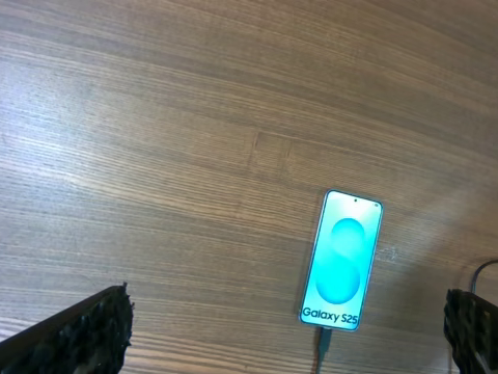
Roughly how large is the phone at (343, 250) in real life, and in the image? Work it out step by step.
Physical span ~ 14.6 cm
Endpoints: (327, 326), (355, 195)
Span in pixels = sqrt((355 - 327)**2 + (326 - 195)**2) = 134 px
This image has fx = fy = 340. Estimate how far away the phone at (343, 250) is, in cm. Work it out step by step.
Depth = focal length * physical span / span in pixels = 340 * 14.6 / 134 = 37.0 cm
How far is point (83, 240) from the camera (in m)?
0.313
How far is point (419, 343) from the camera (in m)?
0.400
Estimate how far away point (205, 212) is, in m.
0.344
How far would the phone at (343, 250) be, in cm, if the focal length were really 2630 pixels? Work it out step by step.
Depth = focal length * physical span / span in pixels = 2630 * 14.6 / 134 = 286.6 cm
